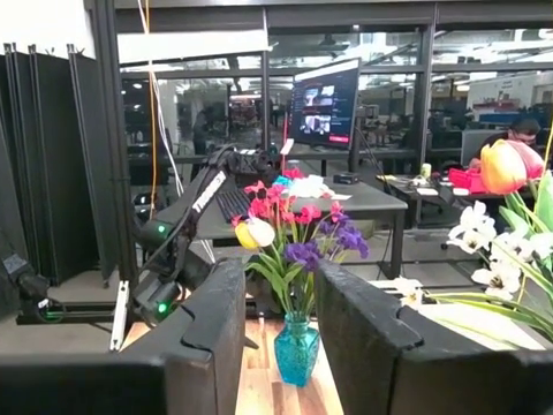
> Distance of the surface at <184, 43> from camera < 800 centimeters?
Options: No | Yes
Yes
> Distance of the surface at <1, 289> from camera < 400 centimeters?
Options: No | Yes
Yes
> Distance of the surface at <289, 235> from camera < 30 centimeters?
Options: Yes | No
No
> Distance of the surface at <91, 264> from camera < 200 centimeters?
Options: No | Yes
No
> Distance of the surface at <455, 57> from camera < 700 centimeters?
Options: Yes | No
Yes
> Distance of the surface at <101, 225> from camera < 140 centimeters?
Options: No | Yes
No
